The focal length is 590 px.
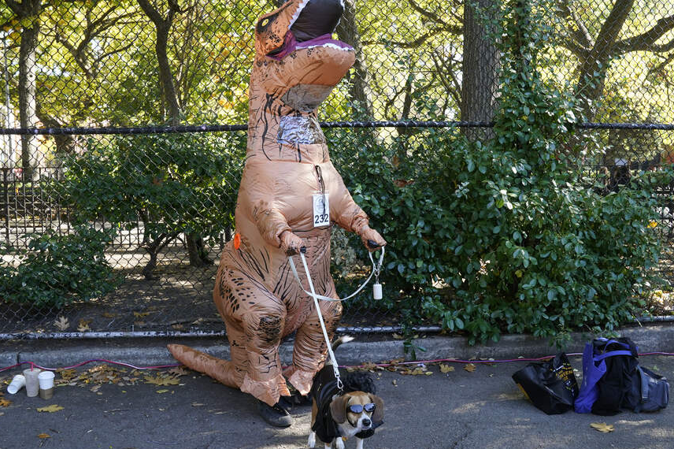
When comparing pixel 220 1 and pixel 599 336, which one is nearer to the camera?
pixel 599 336

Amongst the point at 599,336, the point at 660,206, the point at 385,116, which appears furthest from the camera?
the point at 385,116

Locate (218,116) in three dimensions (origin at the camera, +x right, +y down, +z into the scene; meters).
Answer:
(-1.23, -1.13, 6.19)

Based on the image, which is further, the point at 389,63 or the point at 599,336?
the point at 389,63

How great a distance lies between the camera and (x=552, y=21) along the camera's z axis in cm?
486

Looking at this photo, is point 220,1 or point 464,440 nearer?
point 464,440

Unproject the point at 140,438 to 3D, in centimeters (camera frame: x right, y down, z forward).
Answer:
(-116, 126, 352)

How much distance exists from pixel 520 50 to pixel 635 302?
2380 millimetres

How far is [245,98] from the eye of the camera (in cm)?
698

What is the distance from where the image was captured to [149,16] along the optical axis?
7814 mm

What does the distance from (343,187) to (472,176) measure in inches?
51.7

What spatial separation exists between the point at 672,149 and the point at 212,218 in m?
4.57

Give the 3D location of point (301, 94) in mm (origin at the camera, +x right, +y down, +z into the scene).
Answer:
(-214, -791, 3635)

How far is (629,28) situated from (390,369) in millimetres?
6184

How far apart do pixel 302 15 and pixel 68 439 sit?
9.21ft

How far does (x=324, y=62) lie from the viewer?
3.43 meters

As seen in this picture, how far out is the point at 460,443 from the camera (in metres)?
3.45

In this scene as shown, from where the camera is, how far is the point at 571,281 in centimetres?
458

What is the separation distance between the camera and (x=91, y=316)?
5606 millimetres

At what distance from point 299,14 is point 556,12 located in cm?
264

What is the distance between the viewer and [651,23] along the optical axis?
28.3 ft

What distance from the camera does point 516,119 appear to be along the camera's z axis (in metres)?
4.77

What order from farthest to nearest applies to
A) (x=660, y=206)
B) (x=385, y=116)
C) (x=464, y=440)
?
1. (x=385, y=116)
2. (x=660, y=206)
3. (x=464, y=440)
